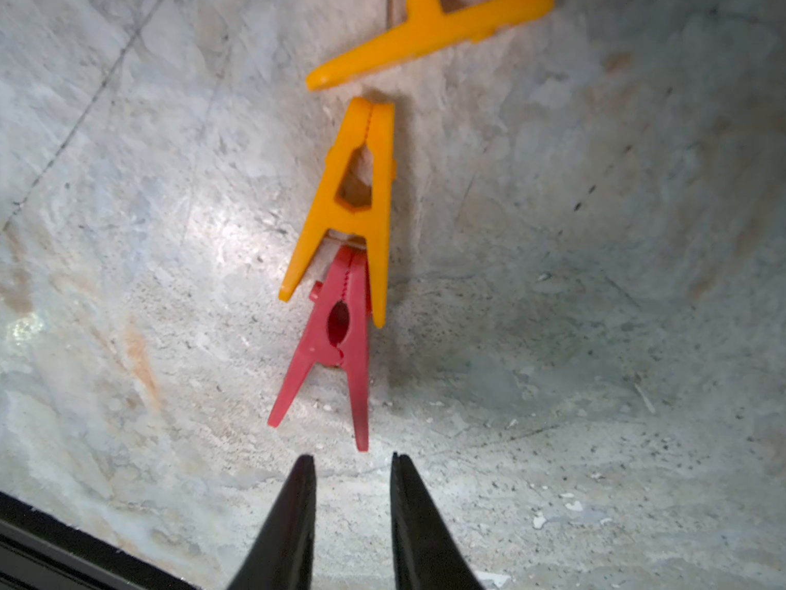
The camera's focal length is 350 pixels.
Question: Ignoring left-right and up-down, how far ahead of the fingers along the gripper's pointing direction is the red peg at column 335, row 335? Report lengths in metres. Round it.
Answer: 0.01

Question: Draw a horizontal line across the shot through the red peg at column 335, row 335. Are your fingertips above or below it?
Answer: below

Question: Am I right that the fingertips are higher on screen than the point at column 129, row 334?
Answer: no

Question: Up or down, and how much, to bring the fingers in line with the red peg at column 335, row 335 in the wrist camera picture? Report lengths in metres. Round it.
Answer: 0.04 up

